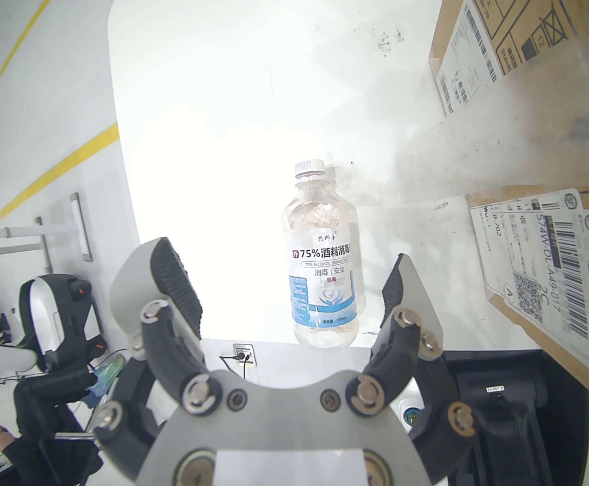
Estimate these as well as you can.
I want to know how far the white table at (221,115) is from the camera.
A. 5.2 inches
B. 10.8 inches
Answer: B
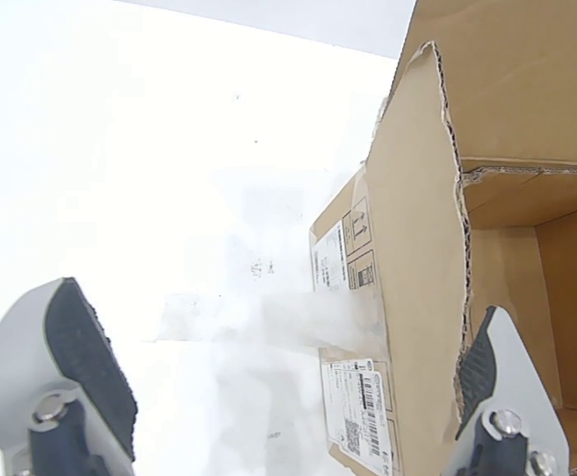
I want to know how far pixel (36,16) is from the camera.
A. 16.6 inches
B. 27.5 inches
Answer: A
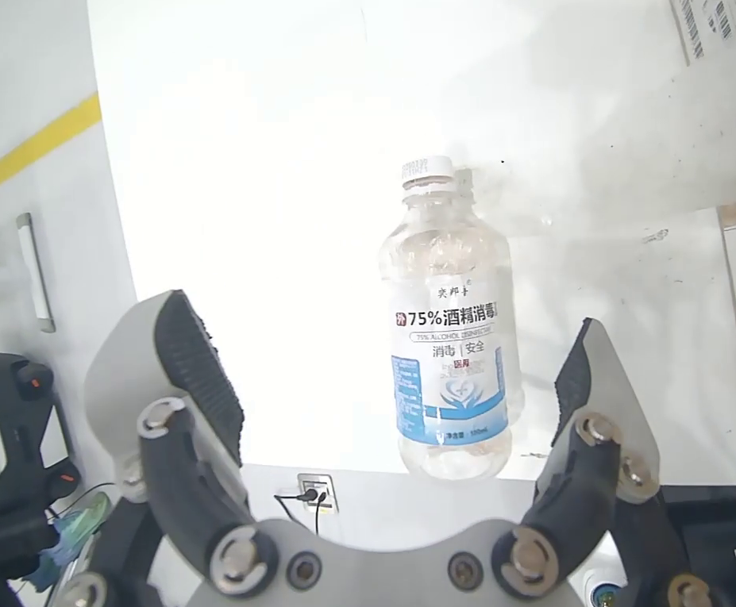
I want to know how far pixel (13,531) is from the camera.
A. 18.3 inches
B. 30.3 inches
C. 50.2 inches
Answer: C
